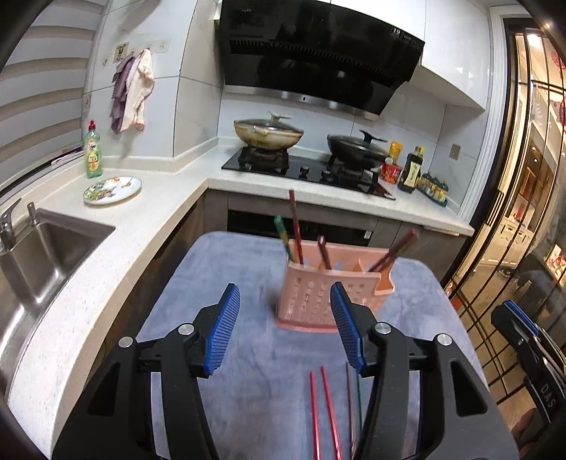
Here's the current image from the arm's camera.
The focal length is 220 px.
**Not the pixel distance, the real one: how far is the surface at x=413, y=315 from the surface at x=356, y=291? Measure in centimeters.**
22.7 centimeters

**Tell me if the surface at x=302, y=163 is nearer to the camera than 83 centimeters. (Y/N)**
N

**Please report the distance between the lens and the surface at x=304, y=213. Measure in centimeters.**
79.3 centimeters

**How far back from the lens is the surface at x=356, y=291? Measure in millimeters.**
296 millimeters

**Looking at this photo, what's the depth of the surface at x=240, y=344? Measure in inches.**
12.0 inches

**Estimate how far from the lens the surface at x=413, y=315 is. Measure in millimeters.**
392 millimeters

